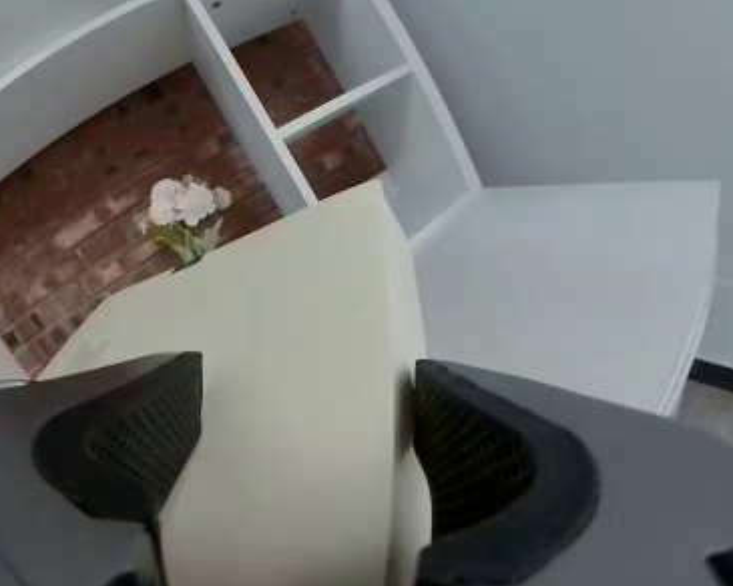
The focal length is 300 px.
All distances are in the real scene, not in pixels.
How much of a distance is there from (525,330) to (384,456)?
0.833ft

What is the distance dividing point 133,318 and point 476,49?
2.664ft

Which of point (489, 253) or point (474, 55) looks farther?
point (474, 55)

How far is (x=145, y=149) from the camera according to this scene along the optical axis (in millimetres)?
491

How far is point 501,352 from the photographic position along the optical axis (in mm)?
279

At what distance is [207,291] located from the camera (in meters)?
0.127

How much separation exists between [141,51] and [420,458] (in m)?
0.595

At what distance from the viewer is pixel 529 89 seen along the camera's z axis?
547 mm

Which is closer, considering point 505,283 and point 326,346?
point 326,346

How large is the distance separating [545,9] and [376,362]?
70.4cm

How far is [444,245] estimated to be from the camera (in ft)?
1.486

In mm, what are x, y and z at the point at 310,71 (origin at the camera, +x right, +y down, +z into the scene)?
(-123, -543, 610)

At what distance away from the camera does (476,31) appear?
0.521 metres

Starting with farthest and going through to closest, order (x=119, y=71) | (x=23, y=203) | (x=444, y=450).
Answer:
(x=23, y=203) → (x=119, y=71) → (x=444, y=450)

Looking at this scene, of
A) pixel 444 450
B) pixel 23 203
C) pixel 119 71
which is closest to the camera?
pixel 444 450

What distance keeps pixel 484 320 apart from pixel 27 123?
2.337 feet

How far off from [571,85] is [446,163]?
0.322 metres

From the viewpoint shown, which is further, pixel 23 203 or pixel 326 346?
pixel 23 203

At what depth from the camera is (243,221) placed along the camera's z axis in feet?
2.102

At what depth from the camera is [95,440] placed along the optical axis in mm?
44

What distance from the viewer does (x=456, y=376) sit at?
0.267ft

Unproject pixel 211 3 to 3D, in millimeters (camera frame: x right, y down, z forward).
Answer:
(-209, -410, 269)

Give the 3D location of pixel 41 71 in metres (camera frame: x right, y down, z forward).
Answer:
(-0.416, -0.264, 0.181)
